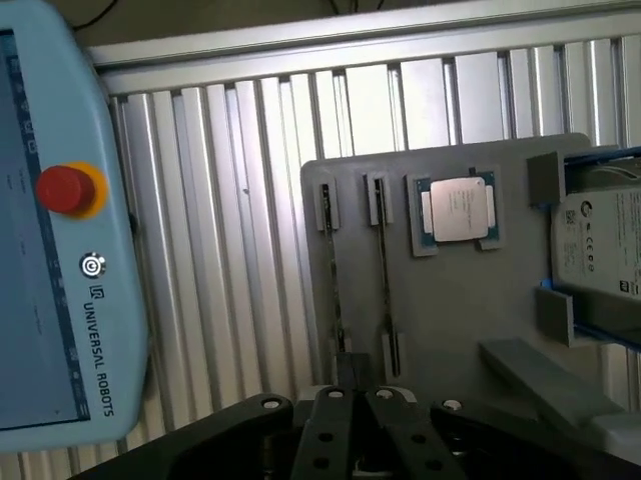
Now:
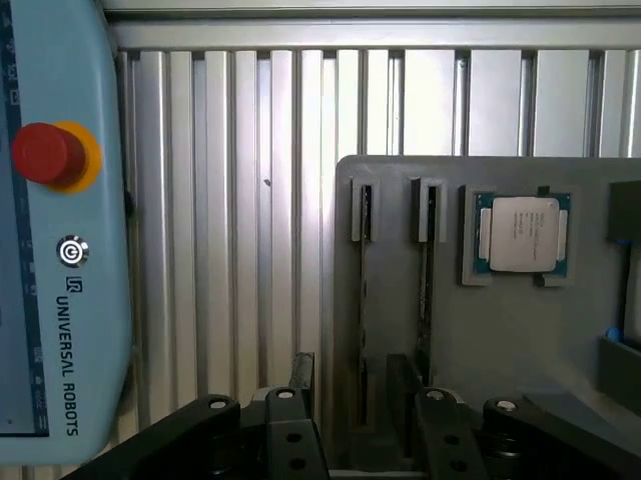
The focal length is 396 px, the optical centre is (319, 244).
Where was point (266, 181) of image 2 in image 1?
[245, 190]
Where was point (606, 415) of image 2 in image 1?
[549, 351]
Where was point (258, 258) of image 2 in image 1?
[245, 255]
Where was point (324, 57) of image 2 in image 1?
[279, 82]
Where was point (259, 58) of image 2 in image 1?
[227, 90]
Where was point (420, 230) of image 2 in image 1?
[371, 215]
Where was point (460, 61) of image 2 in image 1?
[394, 72]
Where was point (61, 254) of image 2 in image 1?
[83, 268]
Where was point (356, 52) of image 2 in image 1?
[305, 75]
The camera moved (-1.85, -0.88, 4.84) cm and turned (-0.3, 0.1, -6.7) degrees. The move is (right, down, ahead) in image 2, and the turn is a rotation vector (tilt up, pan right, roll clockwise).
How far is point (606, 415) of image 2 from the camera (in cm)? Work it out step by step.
Same point in image 1: (549, 351)
Lens distortion: small
Without the rotation = (549, 351) rotated by (0.3, -0.1, 6.7) degrees = (534, 375)
Shift in x = 534 - 606 = -72 px
Pixels from centre = 534 - 319 = 215 px
Depth = (focal length * move right - pixels from centre * move ahead) / shift = (396 * (-1.85) - 215 * 4.84) / (-72) = (-732.6 - 1040.6) / (-72) = -1773.2 / (-72) = 24.6 cm
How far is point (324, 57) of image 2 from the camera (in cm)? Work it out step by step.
Same point in image 1: (279, 82)
Lens distortion: small
Without the rotation = (279, 82) rotated by (0.3, -0.1, 6.7) degrees = (298, 76)
Shift in x = 298 - 324 = -26 px
Pixels from centre = 298 - 319 = -21 px
Depth = (focal length * move right - pixels from centre * move ahead) / shift = (396 * (-1.85) - (-21) * 4.84) / (-26) = (-732.6 - (-101.64)) / (-26) = -630.96 / (-26) = 24.3 cm
